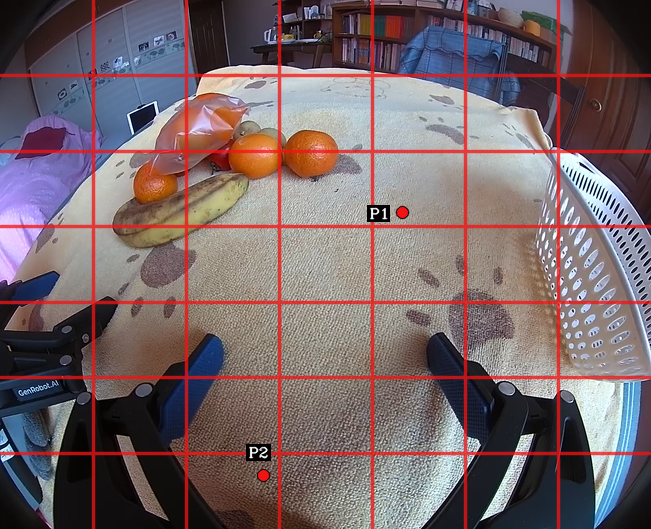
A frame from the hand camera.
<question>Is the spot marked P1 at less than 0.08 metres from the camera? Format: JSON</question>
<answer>{"answer": false}</answer>
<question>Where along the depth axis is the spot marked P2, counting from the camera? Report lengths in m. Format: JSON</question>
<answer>{"answer_m": 0.076}</answer>
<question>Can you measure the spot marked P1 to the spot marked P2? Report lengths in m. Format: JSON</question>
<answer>{"answer_m": 0.169}</answer>
